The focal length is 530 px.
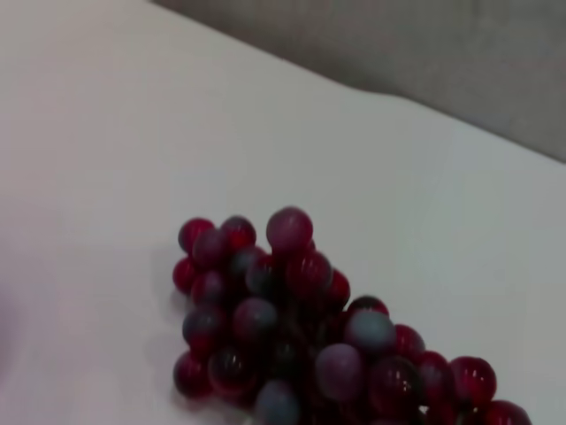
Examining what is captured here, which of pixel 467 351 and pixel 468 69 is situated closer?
pixel 467 351

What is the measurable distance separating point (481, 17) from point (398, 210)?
0.684 feet

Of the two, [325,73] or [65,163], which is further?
[325,73]

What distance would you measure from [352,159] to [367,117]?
0.06 meters

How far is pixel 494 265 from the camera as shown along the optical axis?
327 millimetres

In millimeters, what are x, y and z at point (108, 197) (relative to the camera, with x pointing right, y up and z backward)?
(-96, 9, -287)

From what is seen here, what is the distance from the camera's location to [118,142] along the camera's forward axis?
1.045 ft

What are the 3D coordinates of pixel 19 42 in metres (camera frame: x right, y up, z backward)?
(-0.181, 0.115, -0.362)

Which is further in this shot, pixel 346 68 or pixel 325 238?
pixel 346 68

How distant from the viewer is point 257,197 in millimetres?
315

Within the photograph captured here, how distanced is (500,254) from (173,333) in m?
0.21

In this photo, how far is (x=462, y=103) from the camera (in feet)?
1.61

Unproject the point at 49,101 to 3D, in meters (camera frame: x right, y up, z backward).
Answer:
(-0.146, 0.068, -0.328)

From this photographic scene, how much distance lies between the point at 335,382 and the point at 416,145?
0.26m

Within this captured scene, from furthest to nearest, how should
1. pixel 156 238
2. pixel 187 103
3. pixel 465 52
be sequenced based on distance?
pixel 465 52, pixel 187 103, pixel 156 238

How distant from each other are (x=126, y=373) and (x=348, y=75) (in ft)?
1.22

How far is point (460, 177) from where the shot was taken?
386 millimetres

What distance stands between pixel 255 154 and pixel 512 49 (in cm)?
25.3

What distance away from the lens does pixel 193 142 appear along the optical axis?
335 mm

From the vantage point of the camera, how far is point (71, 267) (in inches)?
9.90

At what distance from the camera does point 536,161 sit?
43.2cm

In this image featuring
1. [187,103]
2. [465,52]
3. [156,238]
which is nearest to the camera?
[156,238]

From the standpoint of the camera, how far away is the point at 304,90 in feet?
1.36
